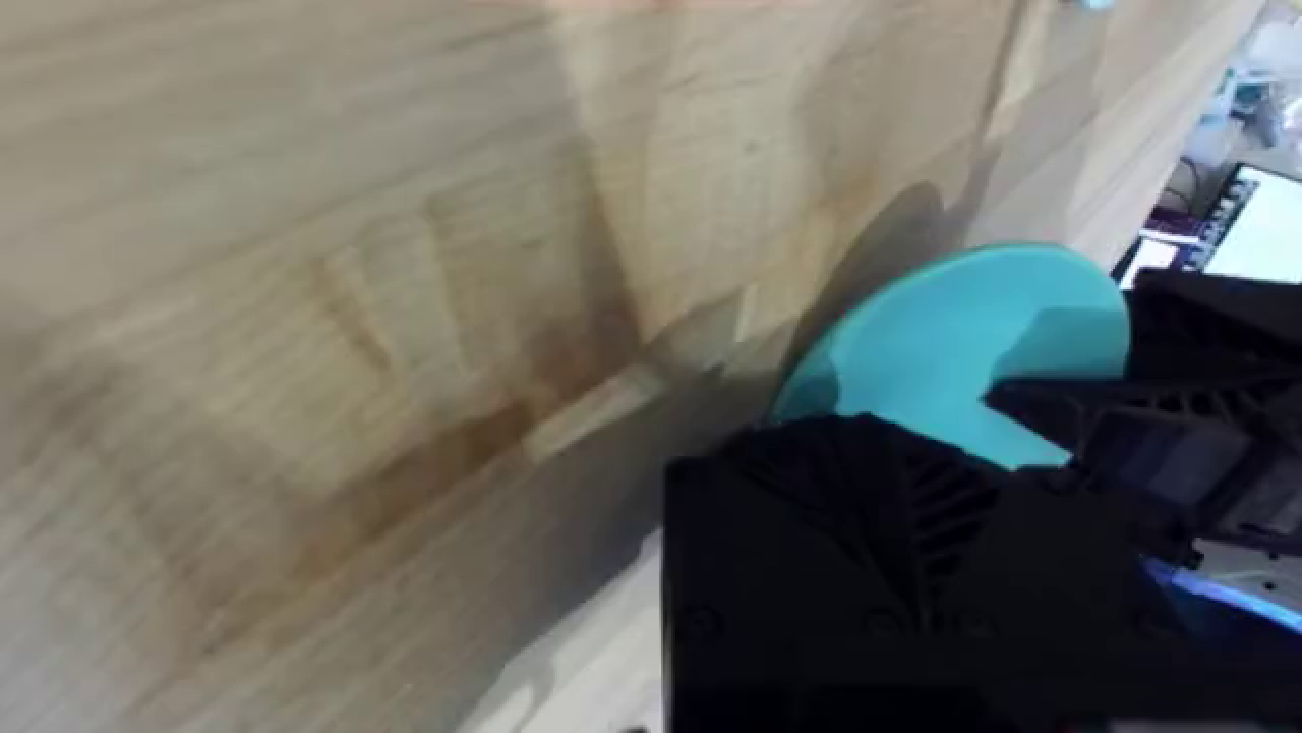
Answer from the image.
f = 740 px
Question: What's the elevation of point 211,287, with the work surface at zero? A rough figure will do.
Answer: 0 cm

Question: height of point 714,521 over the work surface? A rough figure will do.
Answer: 3 cm

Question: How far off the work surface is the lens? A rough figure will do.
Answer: 7 cm

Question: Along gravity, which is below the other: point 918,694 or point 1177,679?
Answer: point 918,694

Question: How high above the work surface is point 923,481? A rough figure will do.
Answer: 5 cm

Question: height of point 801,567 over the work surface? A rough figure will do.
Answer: 4 cm

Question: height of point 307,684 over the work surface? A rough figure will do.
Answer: 0 cm

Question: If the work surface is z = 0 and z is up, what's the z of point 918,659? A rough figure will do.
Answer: 6 cm

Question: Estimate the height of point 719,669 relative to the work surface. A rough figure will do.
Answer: 5 cm

